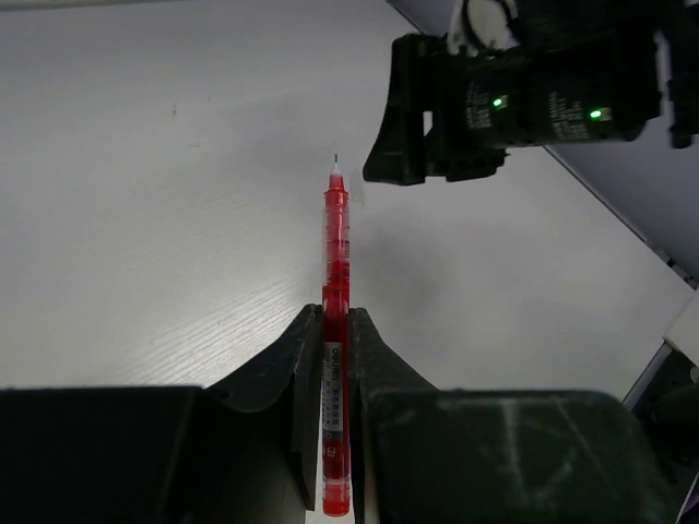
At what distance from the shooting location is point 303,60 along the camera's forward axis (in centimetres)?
57.0

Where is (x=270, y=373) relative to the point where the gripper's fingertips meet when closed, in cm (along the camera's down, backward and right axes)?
(0.5, 6.3, -1.1)

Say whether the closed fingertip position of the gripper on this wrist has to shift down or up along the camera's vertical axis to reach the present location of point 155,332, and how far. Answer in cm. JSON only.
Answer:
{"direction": "down", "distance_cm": 3.2}

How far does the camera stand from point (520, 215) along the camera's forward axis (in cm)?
53.3

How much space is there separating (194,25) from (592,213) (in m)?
0.583

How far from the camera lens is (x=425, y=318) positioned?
1.326 feet

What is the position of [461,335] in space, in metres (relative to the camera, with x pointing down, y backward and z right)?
(0.064, -0.406, 0.103)

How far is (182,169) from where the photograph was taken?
0.411 meters

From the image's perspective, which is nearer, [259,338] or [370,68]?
[259,338]

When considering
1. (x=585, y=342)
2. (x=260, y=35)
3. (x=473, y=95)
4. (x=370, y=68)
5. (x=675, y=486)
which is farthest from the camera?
(x=370, y=68)

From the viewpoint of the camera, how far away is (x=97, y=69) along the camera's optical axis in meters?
0.448

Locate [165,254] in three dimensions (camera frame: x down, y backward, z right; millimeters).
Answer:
(-11, -358, -157)

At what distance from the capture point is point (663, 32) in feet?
0.654

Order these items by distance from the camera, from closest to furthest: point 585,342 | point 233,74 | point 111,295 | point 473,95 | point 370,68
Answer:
point 473,95
point 111,295
point 585,342
point 233,74
point 370,68

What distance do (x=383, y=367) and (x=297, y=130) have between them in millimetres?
445

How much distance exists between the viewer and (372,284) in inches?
16.03

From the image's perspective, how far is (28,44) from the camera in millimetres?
437

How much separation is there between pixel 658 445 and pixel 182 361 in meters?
0.430

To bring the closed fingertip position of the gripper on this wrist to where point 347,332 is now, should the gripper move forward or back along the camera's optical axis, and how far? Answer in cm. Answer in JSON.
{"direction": "back", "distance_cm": 2.2}

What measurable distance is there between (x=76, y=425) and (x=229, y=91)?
1.719 feet

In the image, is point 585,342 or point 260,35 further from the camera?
point 260,35

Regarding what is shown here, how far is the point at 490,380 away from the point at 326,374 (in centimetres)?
29.8

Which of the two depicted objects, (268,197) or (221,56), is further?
(221,56)

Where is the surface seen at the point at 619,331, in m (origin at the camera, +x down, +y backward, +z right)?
(0.071, -0.476, 0.300)

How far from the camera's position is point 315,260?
402mm

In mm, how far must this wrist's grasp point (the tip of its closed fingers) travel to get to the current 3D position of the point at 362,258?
272

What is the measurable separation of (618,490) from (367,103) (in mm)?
582
